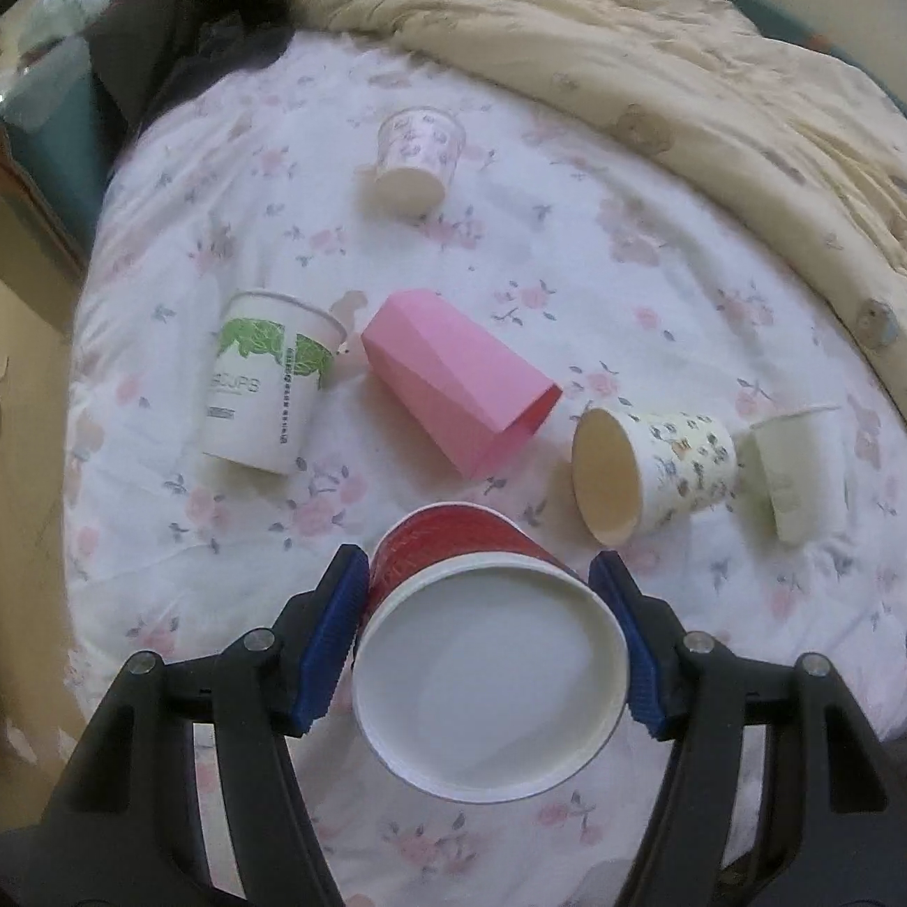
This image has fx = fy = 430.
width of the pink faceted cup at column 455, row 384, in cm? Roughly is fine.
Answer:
around 6 cm
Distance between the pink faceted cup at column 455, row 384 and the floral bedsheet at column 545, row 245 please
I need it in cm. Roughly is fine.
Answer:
around 17 cm
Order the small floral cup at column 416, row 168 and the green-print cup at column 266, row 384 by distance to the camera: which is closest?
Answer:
the green-print cup
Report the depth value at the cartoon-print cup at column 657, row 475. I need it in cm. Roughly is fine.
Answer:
around 18 cm
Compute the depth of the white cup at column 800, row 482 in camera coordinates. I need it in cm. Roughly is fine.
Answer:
around 21 cm
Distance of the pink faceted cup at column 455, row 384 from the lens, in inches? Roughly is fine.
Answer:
around 7 in
